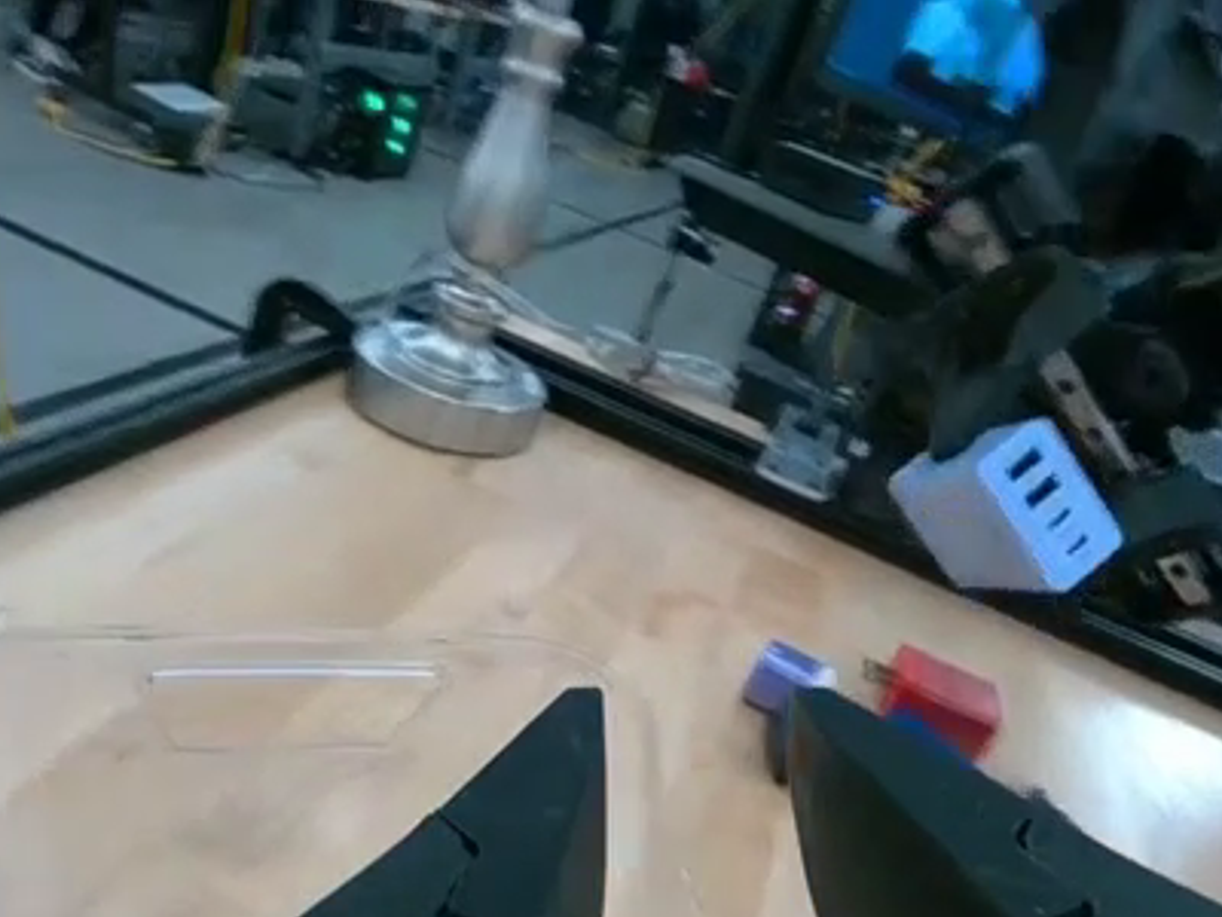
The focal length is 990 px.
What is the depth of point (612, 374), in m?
0.80
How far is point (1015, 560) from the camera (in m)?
0.28
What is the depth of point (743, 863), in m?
0.38
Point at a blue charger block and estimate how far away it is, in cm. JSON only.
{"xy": [1003, 505], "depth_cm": 27.5}
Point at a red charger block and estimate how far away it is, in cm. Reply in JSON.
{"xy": [936, 689], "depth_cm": 48.9}
